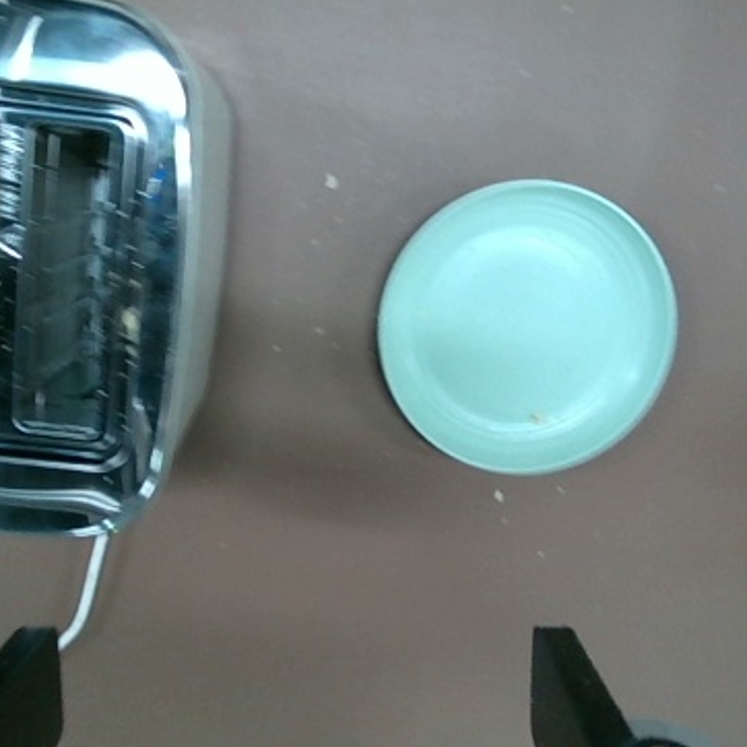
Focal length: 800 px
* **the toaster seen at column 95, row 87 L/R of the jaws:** left
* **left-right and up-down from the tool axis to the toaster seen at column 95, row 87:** 9.6cm left, 15.3cm up
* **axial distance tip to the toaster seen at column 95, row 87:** 18.3cm
